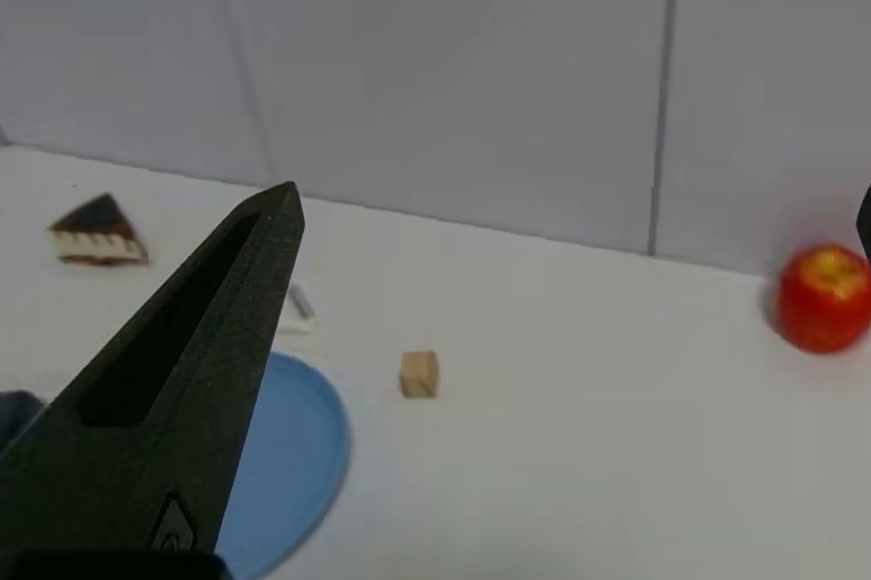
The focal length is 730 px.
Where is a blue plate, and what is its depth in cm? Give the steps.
Position in the image: (296, 444)
Edges: (261, 578), (318, 372)
Span in pixels = sqrt((318 - 261)^2 + (578 - 372)^2) = 214 px
Physical span: about 14.7 cm
Depth = focal length * physical span / span in pixels = 730 * 14.7 / 214 = 50.1 cm
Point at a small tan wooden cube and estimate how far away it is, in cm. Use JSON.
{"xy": [421, 363], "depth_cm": 55.3}
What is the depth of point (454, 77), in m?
0.62
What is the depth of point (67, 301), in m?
0.67
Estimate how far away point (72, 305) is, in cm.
66.2
